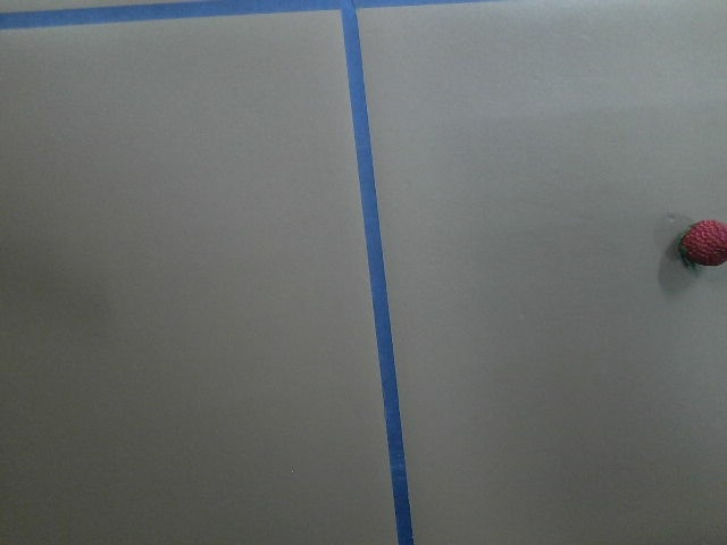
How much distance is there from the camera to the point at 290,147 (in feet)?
1.078

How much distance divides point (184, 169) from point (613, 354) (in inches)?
11.86

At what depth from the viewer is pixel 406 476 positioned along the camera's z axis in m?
0.337

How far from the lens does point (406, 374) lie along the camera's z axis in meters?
0.337

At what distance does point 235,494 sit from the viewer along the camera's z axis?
32.6 cm

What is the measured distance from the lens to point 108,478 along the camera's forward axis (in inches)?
12.51

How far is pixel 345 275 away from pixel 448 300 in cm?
6.8

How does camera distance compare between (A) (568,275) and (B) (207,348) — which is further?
(A) (568,275)

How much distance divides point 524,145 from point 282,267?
175mm

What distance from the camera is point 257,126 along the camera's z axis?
327mm

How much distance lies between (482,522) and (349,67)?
0.998 ft

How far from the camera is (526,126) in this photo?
0.345 metres

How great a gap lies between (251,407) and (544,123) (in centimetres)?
26.2

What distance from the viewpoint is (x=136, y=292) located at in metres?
0.319

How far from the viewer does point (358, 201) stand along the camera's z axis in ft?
1.093

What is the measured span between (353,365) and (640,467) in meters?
0.206

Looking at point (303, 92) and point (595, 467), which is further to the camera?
point (595, 467)

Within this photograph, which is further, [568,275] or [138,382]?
[568,275]

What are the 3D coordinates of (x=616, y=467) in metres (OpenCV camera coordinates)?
(0.168, 0.128, 0.352)

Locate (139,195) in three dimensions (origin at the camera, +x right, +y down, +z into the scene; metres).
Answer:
(-0.136, -0.048, 0.319)

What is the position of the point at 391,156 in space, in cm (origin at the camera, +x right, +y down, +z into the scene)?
(1.7, -7.6, 33.5)
